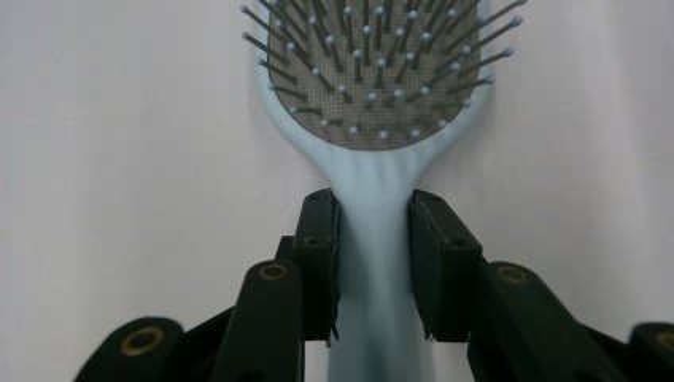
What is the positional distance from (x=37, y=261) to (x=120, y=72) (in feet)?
0.236

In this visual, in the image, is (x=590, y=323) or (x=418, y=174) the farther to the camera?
(x=590, y=323)

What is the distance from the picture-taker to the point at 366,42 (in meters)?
0.083

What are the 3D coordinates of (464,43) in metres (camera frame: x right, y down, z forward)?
(0.032, -0.037, 0.086)

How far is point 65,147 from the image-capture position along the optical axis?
12.2cm

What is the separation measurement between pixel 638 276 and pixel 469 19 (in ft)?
0.321

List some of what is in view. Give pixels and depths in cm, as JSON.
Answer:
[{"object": "white table", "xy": [112, 159], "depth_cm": 12.1}, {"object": "hairbrush", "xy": [371, 150], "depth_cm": 8.8}]

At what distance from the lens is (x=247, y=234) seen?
0.116m

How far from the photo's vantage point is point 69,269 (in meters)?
0.117

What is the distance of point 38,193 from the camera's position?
120 millimetres

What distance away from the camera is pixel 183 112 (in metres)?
0.122

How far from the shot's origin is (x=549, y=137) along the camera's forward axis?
0.117 m

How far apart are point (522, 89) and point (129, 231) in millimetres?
144

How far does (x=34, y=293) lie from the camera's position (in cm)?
11.6

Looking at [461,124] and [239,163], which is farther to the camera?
[239,163]

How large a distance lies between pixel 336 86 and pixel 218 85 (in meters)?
0.056

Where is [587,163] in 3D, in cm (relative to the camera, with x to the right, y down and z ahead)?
(8.4, -0.9, 11.5)
